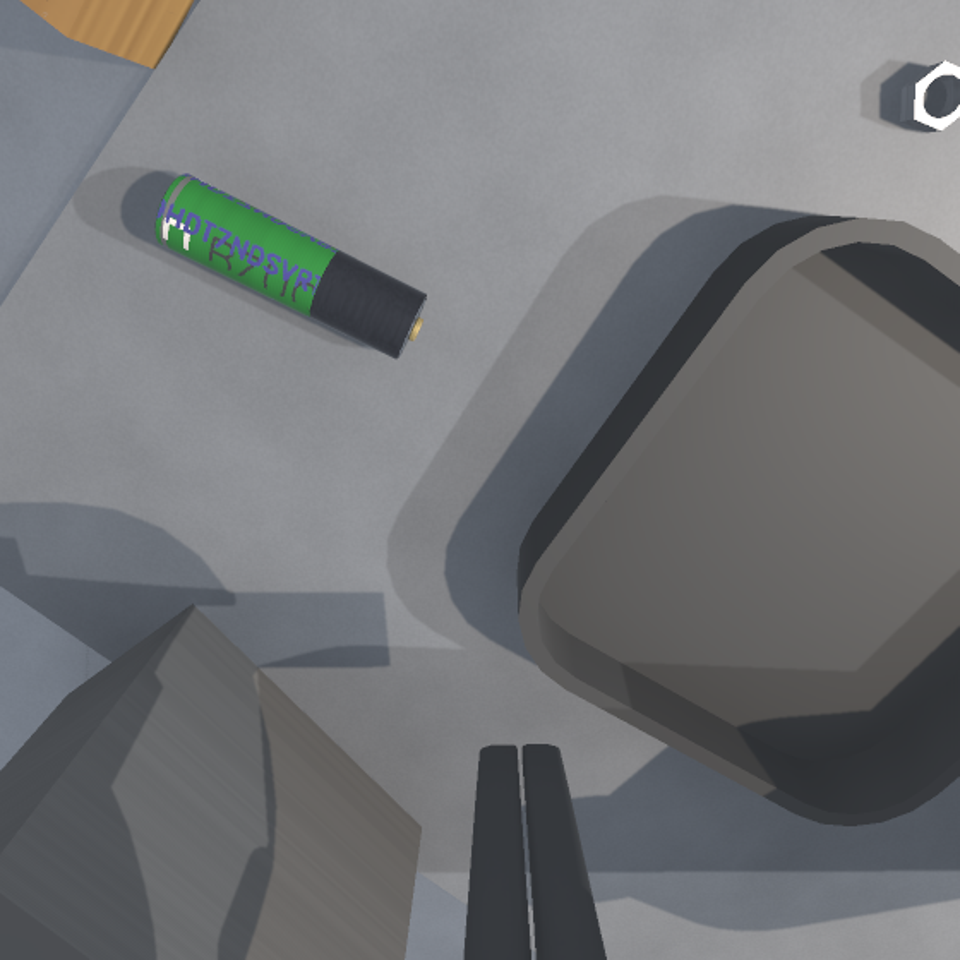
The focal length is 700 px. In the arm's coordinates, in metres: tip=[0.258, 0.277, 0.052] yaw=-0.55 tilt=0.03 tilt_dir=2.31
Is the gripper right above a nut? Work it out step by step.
Nut: at (916, 96)
Spot straight below the gripper: (515, 612)
Error right in the picture ≈ 0.070 m
Error up in the picture ≈ 0.110 m
Picture right, in the arm's axes = (cos(yaw), sin(yaw)) = (cos(-0.55), sin(-0.55)) = (0.853, -0.523)
Picture up, in the arm's axes = (-sin(yaw), cos(yaw)) = (0.523, 0.853)
Move = error right × picture right + error up × picture up = 0.070 × (0.853, -0.523) + 0.110 × (0.523, 0.853) = (0.117, 0.057) m
New position = tip + move = (0.258, 0.277) + (0.117, 0.057) = (0.375, 0.334) m
Distance to move = √(0.117² + 0.057²) = 0.130 m
Lined up (within 0.02 m)? 0.130 ≥ 0.02, so no
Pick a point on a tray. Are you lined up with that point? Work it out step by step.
Tray: at (777, 528)
Spot straight below the gripper: (515, 612)
Error right in the picture ≈ 0.058 m
Error up in the picture ≈ 0.024 m
Picture right, in the arm's axes = (cos(yaw), sin(yaw)) = (cos(-0.55), sin(-0.55)) = (0.853, -0.523)
Picture up, in the arm's axes = (-sin(yaw), cos(yaw)) = (0.523, 0.853)
Move = error right × picture right + error up × picture up = 0.058 × (0.853, -0.523) + 0.024 × (0.523, 0.853) = (0.062, -0.010) m
New position = tip + move = (0.258, 0.277) + (0.062, -0.010) = (0.320, 0.267) m
Distance to move = √(0.062² + (-0.010)²) = 0.063 m
Lined up (within 0.02 m)? 0.063 ≥ 0.02, so no
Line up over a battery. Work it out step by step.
Battery: at (288, 266)
Spot straight below the gripper: (515, 612)
Error right in the picture ≈ -0.043 m
Error up in the picture ≈ 0.084 m
Picture right, in the arm's axes = (cos(yaw), sin(yaw)) = (cos(-0.55), sin(-0.55)) = (0.853, -0.523)
Picture up, in the arm's axes = (-sin(yaw), cos(yaw)) = (0.523, 0.853)
Move = error right × picture right + error up × picture up = -0.043 × (0.853, -0.523) + 0.084 × (0.523, 0.853) = (0.007, 0.094) m
New position = tip + move = (0.258, 0.277) + (0.007, 0.094) = (0.265, 0.371) m
Distance to move = √(0.007² + 0.094²) = 0.094 m
Lined up already (within 0.02 m)? 0.094 ≥ 0.02, so no
